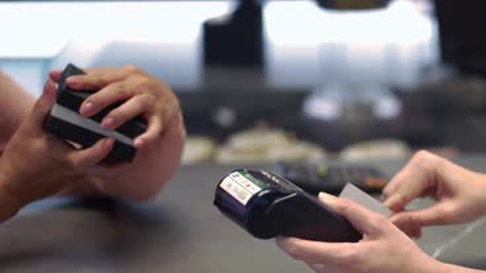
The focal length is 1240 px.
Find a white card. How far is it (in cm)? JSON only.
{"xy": [363, 199], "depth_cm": 123.8}
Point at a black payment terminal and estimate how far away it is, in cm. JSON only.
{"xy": [279, 209], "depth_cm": 111.1}
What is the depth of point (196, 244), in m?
1.396
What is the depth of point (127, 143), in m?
1.324
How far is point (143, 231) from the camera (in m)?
1.432
